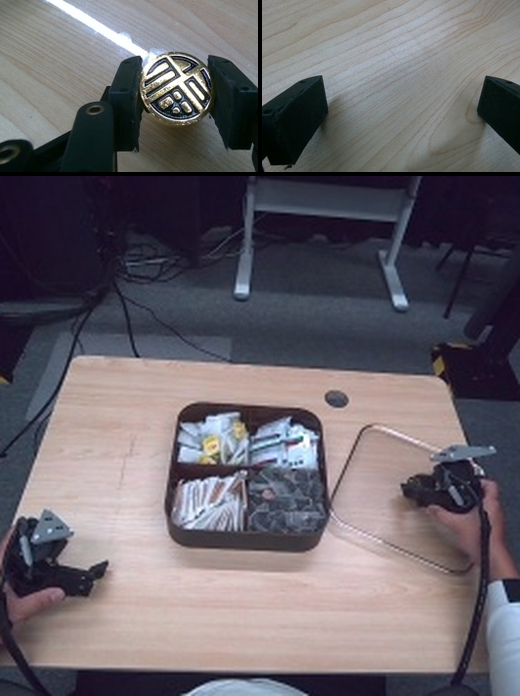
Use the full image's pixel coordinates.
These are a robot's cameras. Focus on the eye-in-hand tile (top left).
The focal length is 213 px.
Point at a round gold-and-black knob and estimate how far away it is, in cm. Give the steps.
Position in the image: (177, 88)
Endpoints: (176, 52), (176, 124)
Size in the image = 124 - 52 = 72 px
Real size ≈ 2.9 cm
Distance = focal length · real size / size in the image = 213 · 2.9 / 72 = 8.6 cm
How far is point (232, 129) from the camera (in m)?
0.073
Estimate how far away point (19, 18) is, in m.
0.145
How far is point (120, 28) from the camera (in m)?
0.144
